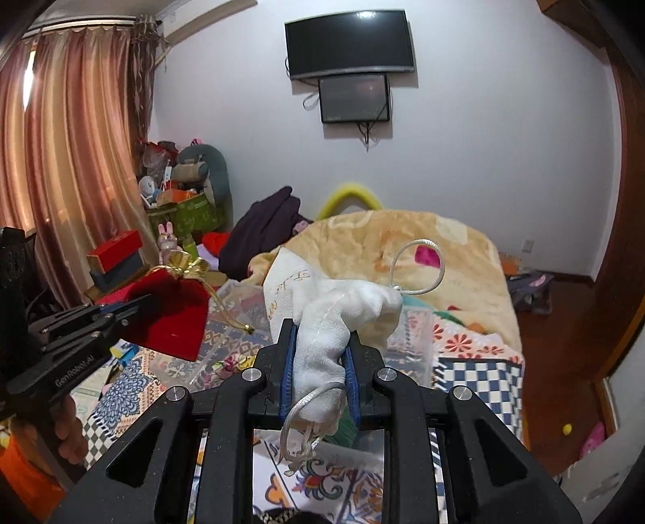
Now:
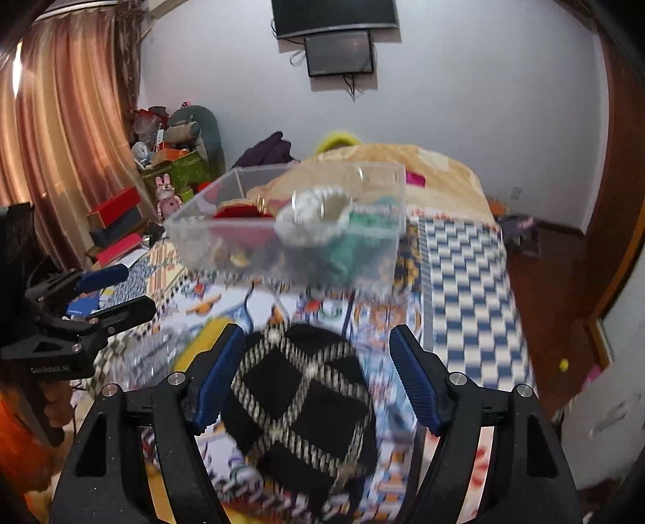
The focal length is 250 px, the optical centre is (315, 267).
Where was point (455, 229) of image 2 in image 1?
[476, 373]
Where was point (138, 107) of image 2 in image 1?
[148, 139]
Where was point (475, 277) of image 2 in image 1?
hidden
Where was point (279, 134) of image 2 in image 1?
[288, 189]
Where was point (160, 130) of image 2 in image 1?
[168, 167]
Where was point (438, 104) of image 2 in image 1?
[454, 155]
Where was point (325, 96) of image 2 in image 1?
[337, 144]
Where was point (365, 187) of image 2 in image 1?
hidden
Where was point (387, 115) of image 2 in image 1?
[401, 167]
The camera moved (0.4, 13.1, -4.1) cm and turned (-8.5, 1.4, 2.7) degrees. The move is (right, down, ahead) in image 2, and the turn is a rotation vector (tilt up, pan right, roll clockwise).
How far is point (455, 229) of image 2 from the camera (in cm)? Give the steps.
Same point in image 1: (476, 373)
Lens distortion: too large to triangulate
Depth ≈ 28.7 cm
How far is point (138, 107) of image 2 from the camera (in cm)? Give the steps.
Same point in image 1: (148, 139)
Lens distortion: too large to triangulate
Depth ≈ 141.8 cm
